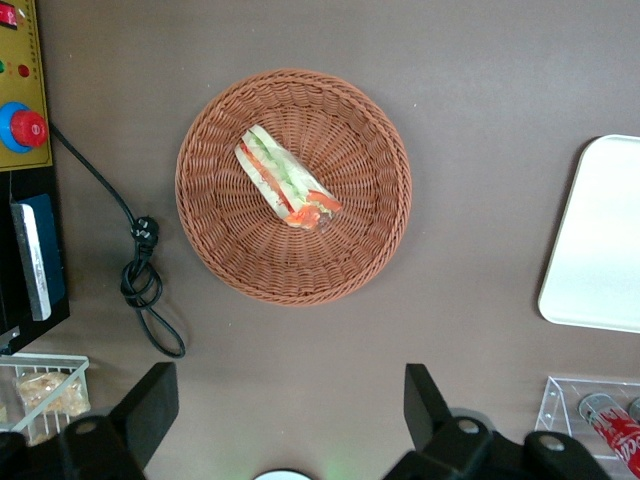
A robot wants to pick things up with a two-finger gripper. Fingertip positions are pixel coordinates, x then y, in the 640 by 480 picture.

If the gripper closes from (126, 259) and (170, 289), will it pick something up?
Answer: Yes

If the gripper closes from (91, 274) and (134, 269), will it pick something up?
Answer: No

